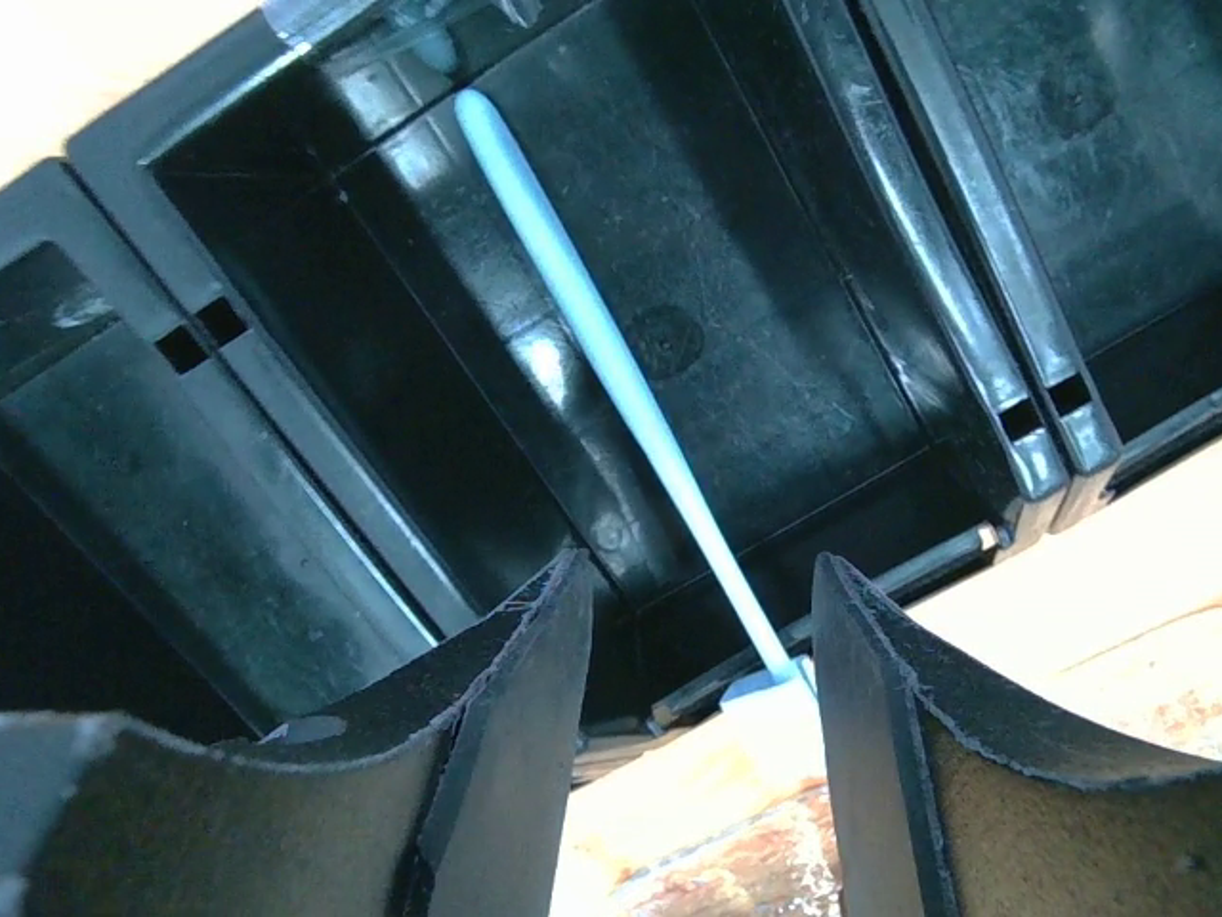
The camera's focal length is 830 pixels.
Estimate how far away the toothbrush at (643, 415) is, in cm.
19.2
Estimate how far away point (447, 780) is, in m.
0.063
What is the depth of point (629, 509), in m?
0.234
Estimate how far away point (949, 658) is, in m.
0.096
